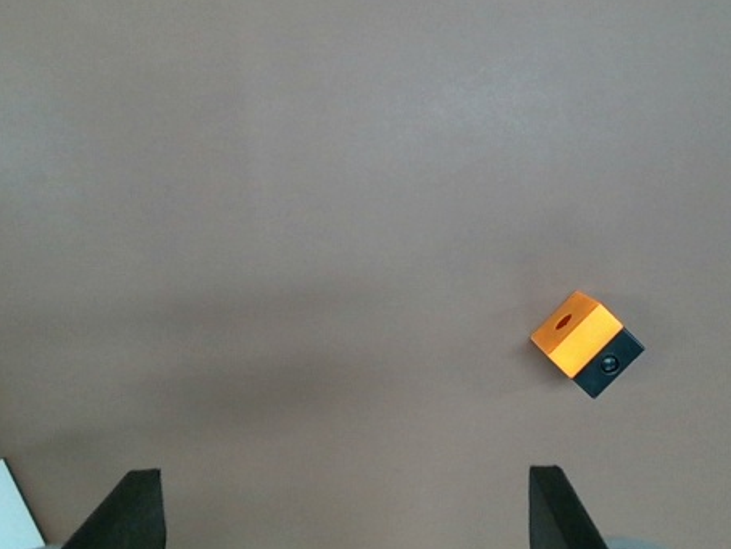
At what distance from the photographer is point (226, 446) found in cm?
69.1

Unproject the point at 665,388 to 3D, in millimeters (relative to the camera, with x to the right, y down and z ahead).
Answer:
(327, 125, 670)

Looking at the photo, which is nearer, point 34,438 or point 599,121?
point 599,121

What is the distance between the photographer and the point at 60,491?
27.67 inches

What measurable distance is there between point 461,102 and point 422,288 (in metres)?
0.20

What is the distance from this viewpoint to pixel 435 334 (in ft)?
2.19

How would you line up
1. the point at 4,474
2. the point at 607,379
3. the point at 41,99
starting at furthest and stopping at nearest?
the point at 4,474, the point at 41,99, the point at 607,379

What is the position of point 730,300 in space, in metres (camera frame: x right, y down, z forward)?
(0.391, 0.028, 0.652)

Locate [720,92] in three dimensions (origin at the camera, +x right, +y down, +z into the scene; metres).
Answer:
(0.366, -0.187, 0.619)

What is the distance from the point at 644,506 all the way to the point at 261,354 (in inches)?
18.02

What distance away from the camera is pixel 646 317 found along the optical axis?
658 mm

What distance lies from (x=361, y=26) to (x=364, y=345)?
32.9cm

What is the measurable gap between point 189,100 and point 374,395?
0.36m

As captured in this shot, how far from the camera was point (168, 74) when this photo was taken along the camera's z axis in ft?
2.07

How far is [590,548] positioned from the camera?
116mm

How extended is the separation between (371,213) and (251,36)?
21.5 cm

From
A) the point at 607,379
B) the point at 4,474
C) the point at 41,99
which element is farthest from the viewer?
the point at 4,474

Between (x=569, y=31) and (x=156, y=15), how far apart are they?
1.366 ft

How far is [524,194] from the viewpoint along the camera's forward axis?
640mm

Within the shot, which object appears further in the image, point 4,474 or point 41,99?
point 4,474

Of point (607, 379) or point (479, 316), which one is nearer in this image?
point (607, 379)

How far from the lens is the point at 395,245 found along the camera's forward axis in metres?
0.65

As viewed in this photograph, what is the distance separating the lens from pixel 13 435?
694 mm
